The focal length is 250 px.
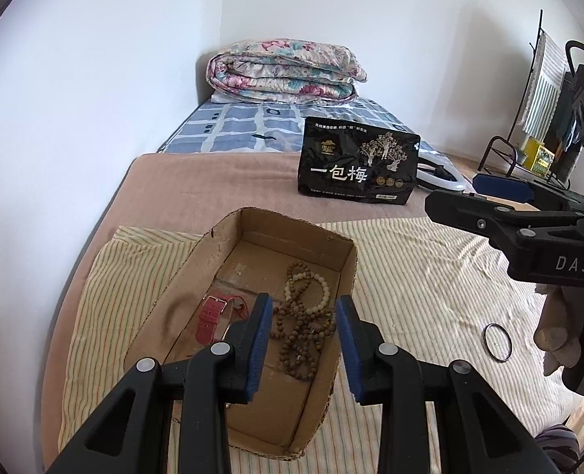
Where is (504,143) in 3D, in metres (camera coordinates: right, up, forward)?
(1.817, 0.814, 1.470)

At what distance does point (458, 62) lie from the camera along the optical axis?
1.23m

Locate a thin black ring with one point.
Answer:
[497, 342]

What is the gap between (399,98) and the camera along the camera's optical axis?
149.0cm

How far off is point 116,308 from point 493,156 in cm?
271.9

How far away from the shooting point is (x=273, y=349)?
0.832ft

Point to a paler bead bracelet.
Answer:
(320,284)

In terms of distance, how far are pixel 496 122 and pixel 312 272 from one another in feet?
8.02

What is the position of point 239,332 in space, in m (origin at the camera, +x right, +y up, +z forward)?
(-0.020, -0.035, 0.087)

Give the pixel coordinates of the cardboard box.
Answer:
[345,266]

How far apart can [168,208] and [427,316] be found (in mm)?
456

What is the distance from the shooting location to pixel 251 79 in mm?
951

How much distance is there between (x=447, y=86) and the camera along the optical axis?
138.5 cm

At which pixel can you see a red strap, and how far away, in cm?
(210, 317), 21.8 cm

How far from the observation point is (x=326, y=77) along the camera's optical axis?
3.218 ft

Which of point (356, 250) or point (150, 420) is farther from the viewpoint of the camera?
point (356, 250)

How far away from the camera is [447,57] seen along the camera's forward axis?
4.001 ft

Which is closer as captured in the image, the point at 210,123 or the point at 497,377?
the point at 497,377

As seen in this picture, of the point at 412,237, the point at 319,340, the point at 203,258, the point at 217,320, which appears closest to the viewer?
the point at 217,320

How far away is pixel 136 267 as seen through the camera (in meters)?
0.31

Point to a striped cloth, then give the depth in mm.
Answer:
(416, 274), 355 mm

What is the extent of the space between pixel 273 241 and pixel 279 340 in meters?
0.14
